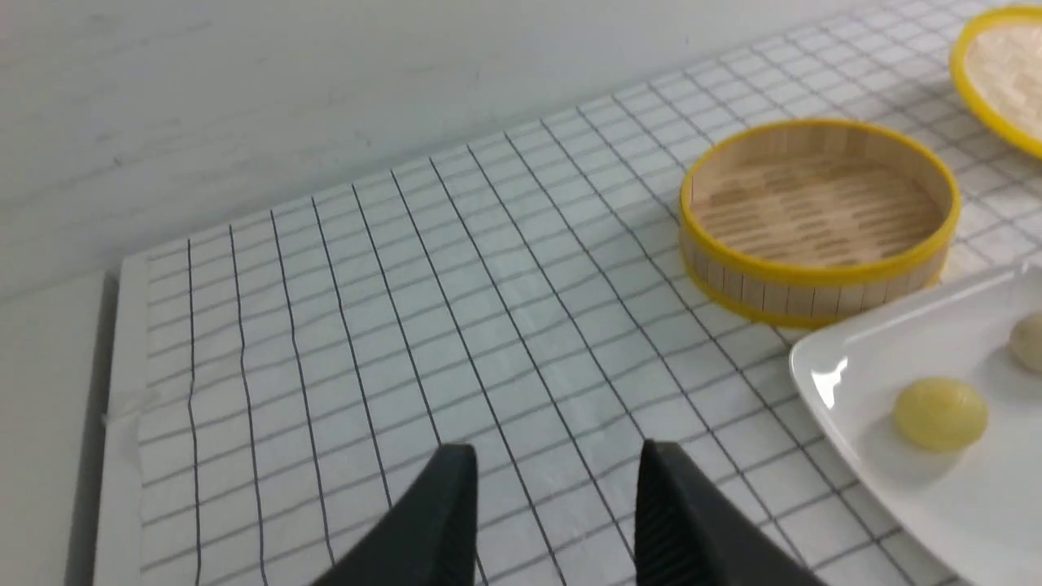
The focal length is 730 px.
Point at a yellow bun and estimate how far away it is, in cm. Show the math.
Location: (939, 408)
Endpoints: (936, 451), (944, 378)
Span in pixels = sqrt((944 - 936)^2 + (451 - 378)^2) = 73 px
Physical span ≈ 5.2 cm
Depth = focal length * physical span / span in pixels = 730 * 5.2 / 73 = 52.0 cm
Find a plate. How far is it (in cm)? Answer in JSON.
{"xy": [961, 497], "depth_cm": 48.1}
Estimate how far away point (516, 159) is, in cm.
87.2
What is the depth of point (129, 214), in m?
0.800
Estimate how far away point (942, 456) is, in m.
0.504
